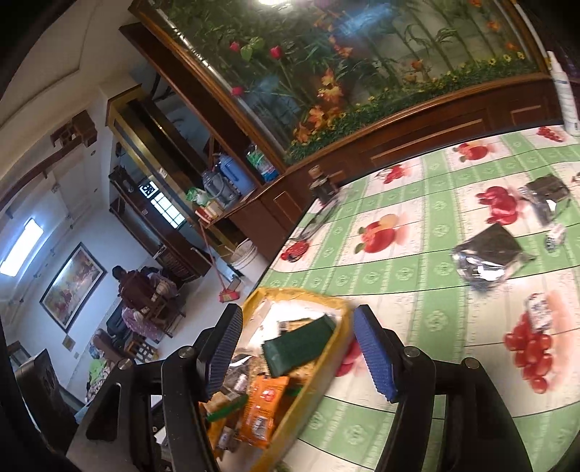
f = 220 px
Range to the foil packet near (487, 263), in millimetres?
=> 154 mm
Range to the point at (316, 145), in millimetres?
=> 1205 mm
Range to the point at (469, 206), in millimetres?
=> 244 mm
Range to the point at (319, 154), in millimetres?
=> 1187 mm
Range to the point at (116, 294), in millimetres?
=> 3484 mm
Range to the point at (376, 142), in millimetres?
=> 1006 mm
